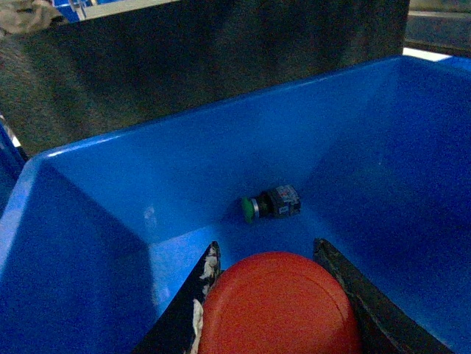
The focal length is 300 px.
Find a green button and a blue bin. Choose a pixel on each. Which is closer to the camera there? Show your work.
Green button: pixel (270, 204), depth ≈ 38.8 cm
Blue bin: pixel (110, 184), depth ≈ 32.3 cm
Comparison: 32.3 < 38.8
Answer: blue bin
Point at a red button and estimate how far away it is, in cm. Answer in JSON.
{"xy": [279, 307], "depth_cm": 6.9}
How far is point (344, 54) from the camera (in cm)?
36.3
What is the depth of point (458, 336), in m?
0.271
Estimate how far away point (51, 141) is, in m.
0.298
